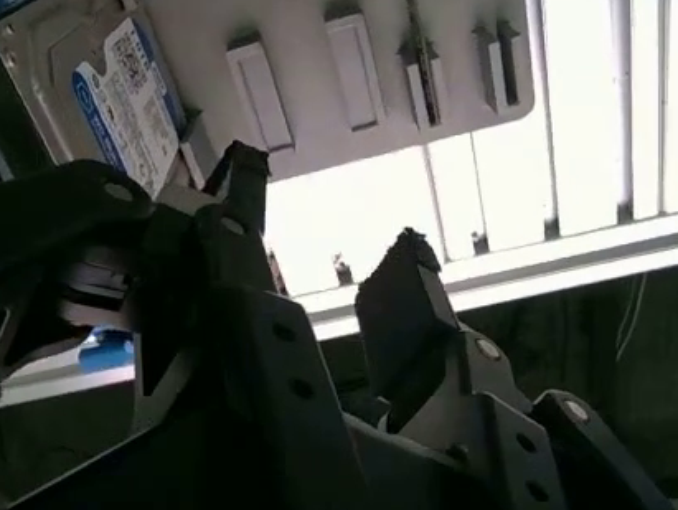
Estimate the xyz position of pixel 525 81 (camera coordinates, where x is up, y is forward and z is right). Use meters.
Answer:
(0.078, 0.303, 0.083)

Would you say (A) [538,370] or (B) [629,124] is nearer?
(B) [629,124]

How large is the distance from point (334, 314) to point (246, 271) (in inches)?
12.02

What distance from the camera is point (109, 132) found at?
0.218 metres

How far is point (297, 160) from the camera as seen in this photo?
33.9 cm

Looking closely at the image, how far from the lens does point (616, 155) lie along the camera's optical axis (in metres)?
0.358

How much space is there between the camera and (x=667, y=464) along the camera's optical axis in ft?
5.620

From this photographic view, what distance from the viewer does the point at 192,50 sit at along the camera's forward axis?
30.5cm

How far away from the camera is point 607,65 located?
1.087ft

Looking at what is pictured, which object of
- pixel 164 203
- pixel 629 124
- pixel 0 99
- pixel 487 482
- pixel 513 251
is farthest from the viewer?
pixel 513 251

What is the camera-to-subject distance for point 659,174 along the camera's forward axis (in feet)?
1.197

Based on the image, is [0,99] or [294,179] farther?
[294,179]

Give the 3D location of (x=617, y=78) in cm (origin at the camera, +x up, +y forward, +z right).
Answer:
(8.7, 33.6, 13.7)

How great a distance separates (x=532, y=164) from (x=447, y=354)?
0.847ft

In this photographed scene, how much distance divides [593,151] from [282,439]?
1.067ft

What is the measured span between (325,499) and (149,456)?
2.0 cm

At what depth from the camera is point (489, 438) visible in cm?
9.3

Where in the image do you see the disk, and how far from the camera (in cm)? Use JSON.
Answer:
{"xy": [113, 91], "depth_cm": 22.9}
